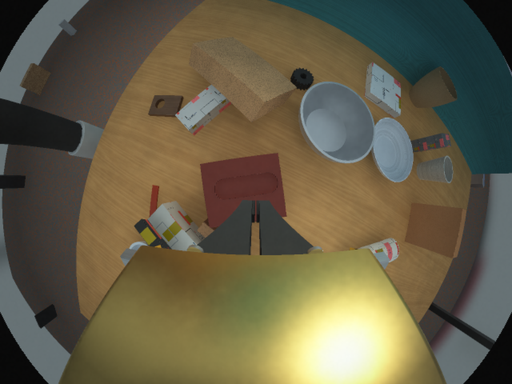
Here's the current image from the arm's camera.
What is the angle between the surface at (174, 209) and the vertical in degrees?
0 deg
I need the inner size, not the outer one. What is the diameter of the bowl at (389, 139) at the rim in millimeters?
136 millimetres
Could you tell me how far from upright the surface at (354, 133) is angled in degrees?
33 deg
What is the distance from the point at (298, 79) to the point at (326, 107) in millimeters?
76 millimetres
